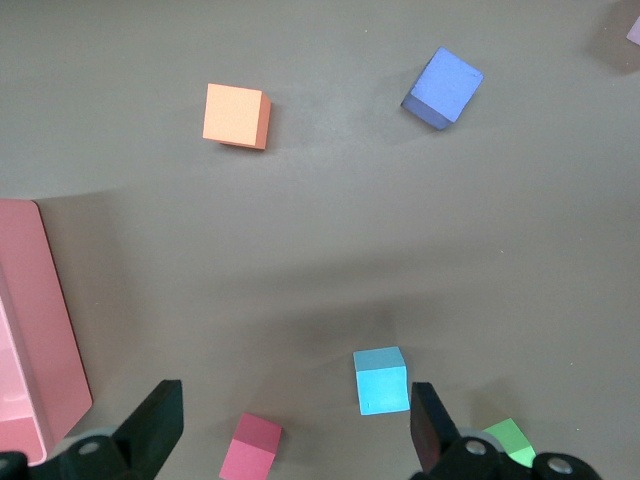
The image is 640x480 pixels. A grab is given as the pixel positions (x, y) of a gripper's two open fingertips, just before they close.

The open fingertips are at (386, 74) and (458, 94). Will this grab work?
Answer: No

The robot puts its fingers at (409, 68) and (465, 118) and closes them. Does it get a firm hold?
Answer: Yes

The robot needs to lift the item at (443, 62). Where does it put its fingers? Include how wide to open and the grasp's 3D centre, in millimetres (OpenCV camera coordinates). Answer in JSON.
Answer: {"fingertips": [[410, 71], [467, 111]], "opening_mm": 80, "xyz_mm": [134, -177, 447]}

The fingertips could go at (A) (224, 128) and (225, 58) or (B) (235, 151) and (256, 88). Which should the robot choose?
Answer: B

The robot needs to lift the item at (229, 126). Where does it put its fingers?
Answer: [[241, 86], [242, 155]]

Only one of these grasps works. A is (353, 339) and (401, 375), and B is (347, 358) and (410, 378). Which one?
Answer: B

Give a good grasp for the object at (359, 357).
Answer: [[349, 382], [409, 375]]

